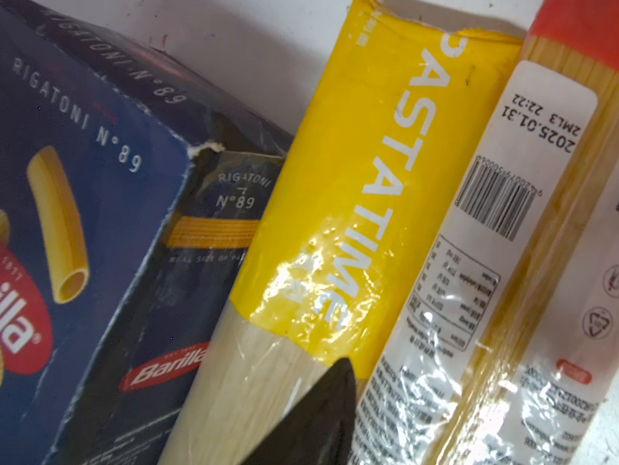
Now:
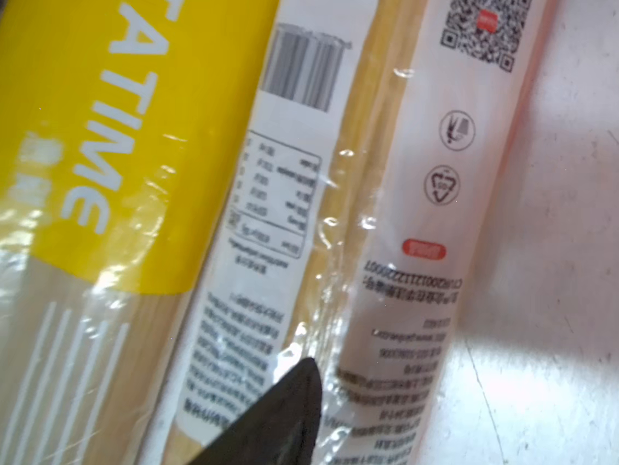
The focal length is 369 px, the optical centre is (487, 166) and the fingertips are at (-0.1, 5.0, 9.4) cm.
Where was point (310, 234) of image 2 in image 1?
[478, 334]
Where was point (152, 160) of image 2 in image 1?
[379, 274]
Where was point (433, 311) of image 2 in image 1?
[572, 426]
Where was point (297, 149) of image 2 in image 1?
[480, 264]
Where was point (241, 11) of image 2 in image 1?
[453, 158]
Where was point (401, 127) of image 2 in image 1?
[571, 269]
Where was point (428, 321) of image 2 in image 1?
[566, 433]
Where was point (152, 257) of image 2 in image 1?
[364, 346]
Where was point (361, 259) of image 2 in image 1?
[522, 364]
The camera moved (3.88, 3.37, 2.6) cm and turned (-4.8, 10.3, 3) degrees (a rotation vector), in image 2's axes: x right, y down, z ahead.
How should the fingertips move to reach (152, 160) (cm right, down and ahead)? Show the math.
In image 1: (379, 274)
Lens distortion: small
Without the rotation = (379, 274) rotated by (4.8, -10.3, -3) degrees = (311, 255)
Disparity in x = 311 − 152 = 159 px
Pixels from centre = 311 − 487 = -176 px
Depth = (focal length × move right − pixels from centre × move ahead) / disparity = (369 × 3.88 − (-176) × 2.6) / 159 = (1431.72 − (-457.6)) / 159 = 1889.32 / 159 = 11.9 cm
Right of the camera = (x − centre x) × depth / focal length = (152 − 487) × 11.9 / 369 = -10.8 cm
Down from the camera = (y − centre y) × depth / focal length = (160 − 166) × 11.9 / 369 = -0.2 cm
From the fingertips = (right, down, depth) − fingertips = (-10.8, -0.2, 11.9) − (-0.1, 5.0, 9.4) = (-10.7, -5.2, 2.5) cm
If I closed now, would that point be between the fingertips? no
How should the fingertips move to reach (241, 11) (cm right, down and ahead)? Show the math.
In image 1: (453, 158)
Lens distortion: small
Without the rotation = (453, 158) rotated by (4.8, -10.3, -3) degrees = (383, 130)
Disparity in x = 383 − 241 = 142 px
Pixels from centre = 383 − 487 = -104 px
Depth = (focal length × move right − pixels from centre × move ahead) / disparity = (369 × 3.88 − (-104) × 2.6) / 142 = (1431.72 − (-270.4)) / 142 = 1702.12 / 142 = 12.0 cm
Right of the camera ≈ -8.0 cm
Down from the camera ≈ -4.7 cm
From the fingertips = (right, down, depth) − fingertips = (-8.0, -4.7, 12.0) − (-0.1, 5.0, 9.4) = (-7.9, -9.7, 2.6) cm
If I closed now, would that point be between the fingertips? no
